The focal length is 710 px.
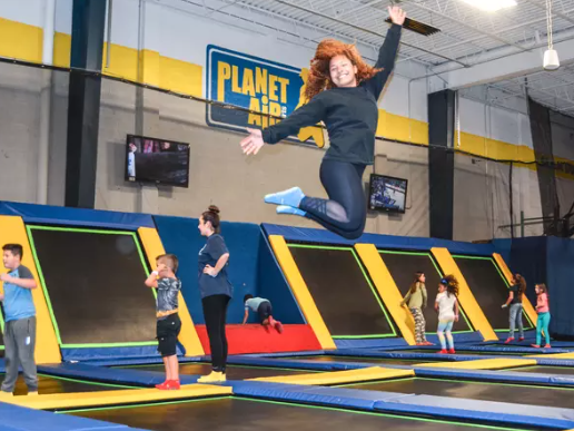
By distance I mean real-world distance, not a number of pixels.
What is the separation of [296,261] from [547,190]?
16.1 ft

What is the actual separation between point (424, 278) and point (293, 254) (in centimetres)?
172

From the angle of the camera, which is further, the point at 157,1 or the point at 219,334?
the point at 157,1

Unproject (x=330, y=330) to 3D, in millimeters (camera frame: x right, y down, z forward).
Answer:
(517, 1345, 8305)

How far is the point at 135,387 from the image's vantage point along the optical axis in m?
4.76

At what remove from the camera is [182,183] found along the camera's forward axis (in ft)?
29.2

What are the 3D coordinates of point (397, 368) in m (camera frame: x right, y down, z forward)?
(0.88, 1.21, 5.60)

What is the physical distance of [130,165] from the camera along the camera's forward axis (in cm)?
852

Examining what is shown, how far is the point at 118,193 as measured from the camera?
8542 mm

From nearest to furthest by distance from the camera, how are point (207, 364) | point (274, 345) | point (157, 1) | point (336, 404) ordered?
point (336, 404) → point (207, 364) → point (274, 345) → point (157, 1)

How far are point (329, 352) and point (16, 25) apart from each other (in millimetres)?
5482

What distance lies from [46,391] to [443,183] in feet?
25.2

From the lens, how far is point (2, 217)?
684 cm

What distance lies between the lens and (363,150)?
293 cm

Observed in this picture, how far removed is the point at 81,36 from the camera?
886 centimetres

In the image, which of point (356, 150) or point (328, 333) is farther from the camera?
point (328, 333)

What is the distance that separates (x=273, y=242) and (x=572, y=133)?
1008 centimetres

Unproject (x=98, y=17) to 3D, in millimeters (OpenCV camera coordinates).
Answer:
(-2346, -2465, 8894)

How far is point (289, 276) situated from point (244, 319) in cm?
73

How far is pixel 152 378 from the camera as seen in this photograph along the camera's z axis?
15.8 ft

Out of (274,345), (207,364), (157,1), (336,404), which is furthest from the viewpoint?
(157,1)

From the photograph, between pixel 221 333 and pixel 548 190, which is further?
pixel 548 190

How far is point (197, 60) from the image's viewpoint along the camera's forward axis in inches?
408
